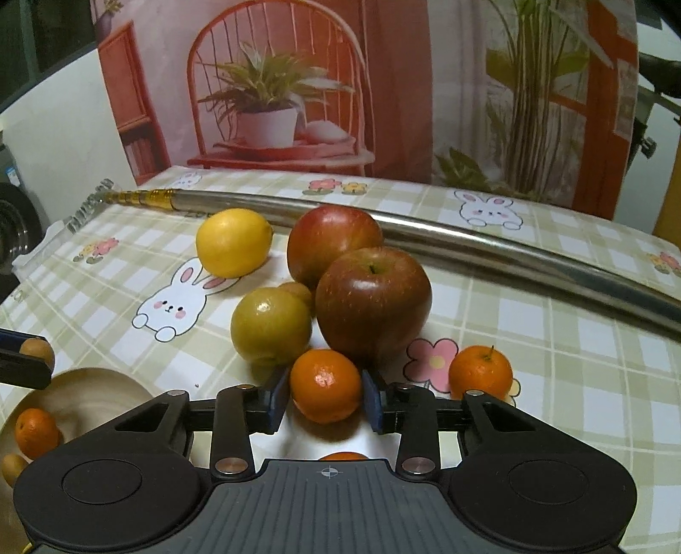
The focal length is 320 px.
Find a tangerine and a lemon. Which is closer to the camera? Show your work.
Tangerine: at (326, 384), depth: about 14.4 cm
Lemon: at (233, 242), depth: about 22.9 cm
Depths: 14.4 < 22.9
Closer to the camera: tangerine
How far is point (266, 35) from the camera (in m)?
0.437
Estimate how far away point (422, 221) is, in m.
0.240
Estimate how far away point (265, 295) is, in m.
0.171
